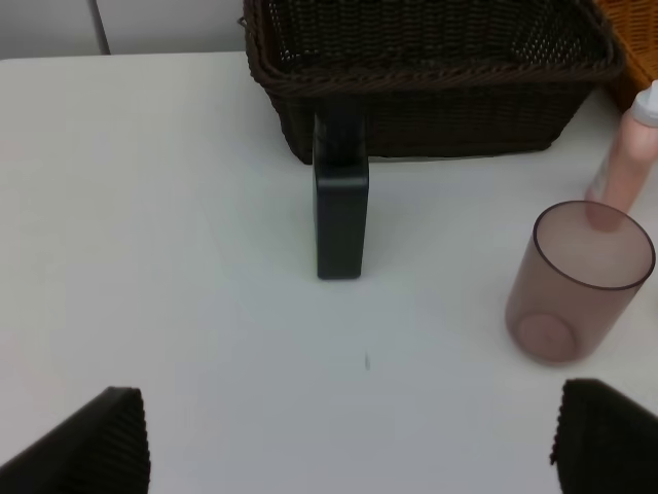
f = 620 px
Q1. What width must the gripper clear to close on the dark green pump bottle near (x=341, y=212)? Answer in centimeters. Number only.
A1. 3.4

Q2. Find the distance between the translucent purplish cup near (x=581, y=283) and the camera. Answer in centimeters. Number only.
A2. 35.1

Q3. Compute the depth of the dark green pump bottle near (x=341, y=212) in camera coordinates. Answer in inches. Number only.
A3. 15.9

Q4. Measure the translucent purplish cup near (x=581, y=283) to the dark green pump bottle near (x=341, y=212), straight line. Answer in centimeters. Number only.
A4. 14.9

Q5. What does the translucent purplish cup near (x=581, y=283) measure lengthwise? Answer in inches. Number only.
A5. 4.3

